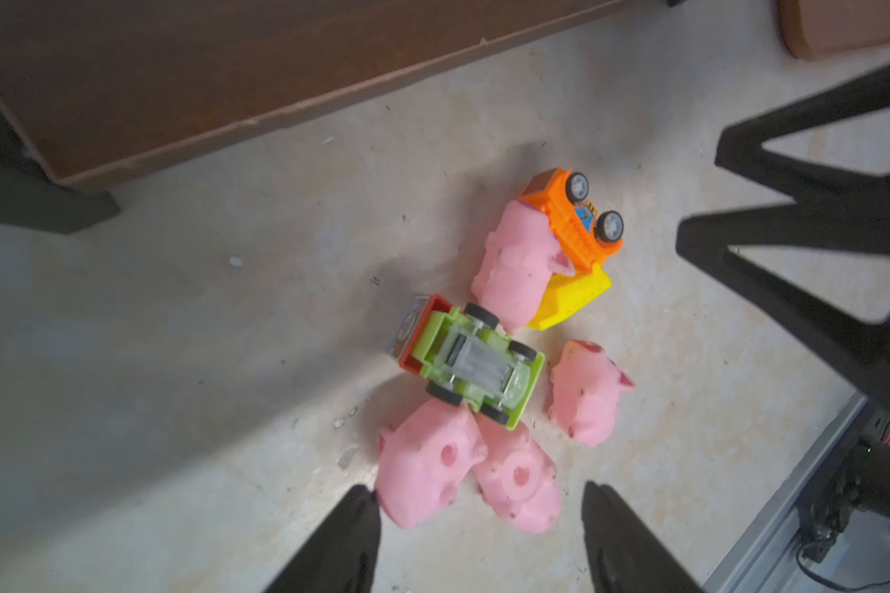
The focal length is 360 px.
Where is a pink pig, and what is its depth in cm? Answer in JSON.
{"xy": [588, 381], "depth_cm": 15.6}
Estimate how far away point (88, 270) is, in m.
0.099
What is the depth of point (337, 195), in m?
0.128
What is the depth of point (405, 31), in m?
0.098
